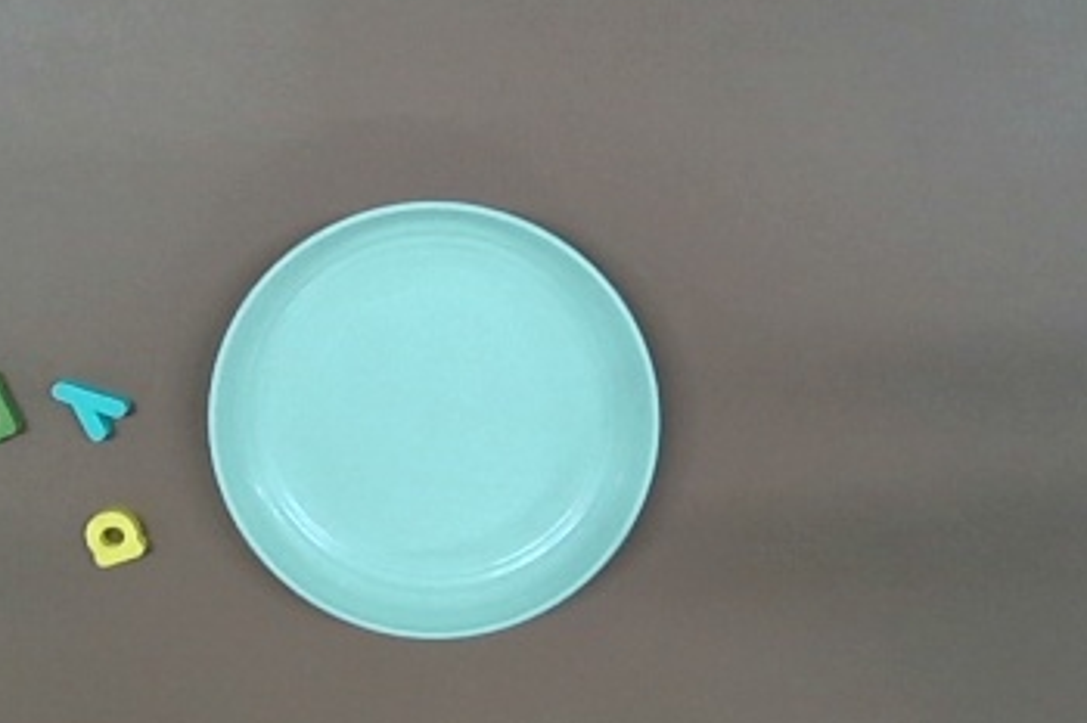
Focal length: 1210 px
Input: Checking: how far is the plate at (x=436, y=392) from my camera right now?
(A) 89.8 cm
(B) 54.8 cm
Output: B
Input: Find the true width of the plate at (x=436, y=392).
(A) 19.8 cm
(B) 36.4 cm
Output: A
